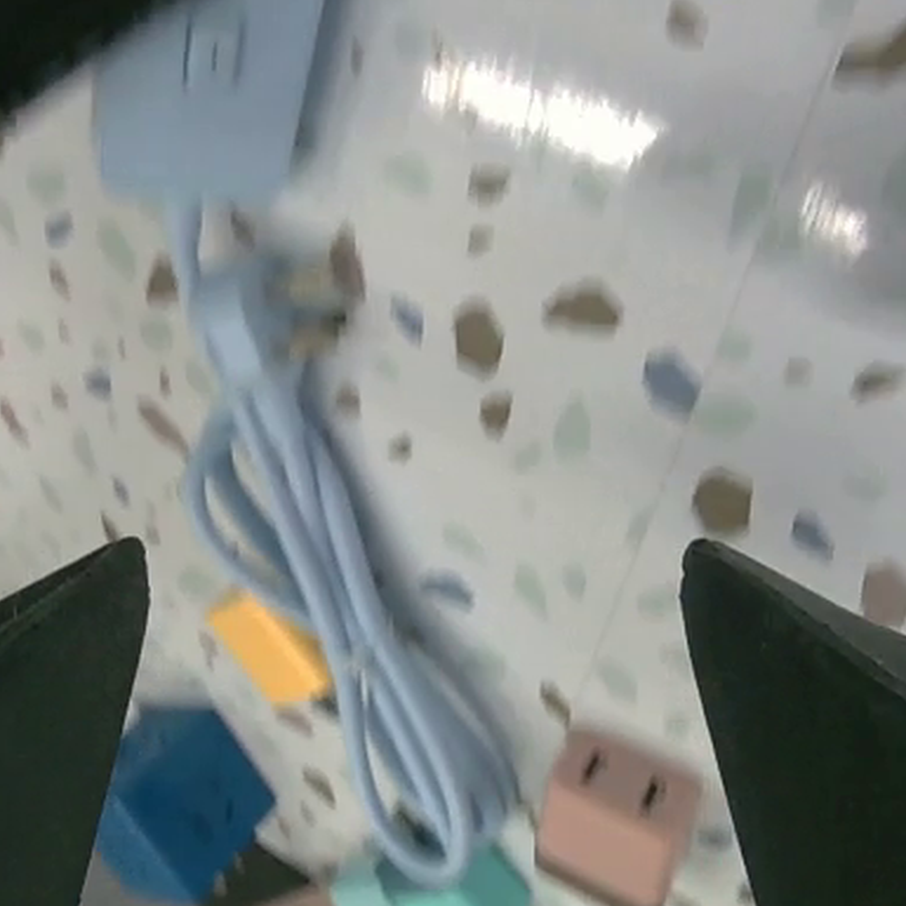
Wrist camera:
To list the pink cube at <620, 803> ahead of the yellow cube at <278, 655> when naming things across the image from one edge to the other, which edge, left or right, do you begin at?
right
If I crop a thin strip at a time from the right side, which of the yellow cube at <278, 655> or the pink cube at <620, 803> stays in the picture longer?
the yellow cube
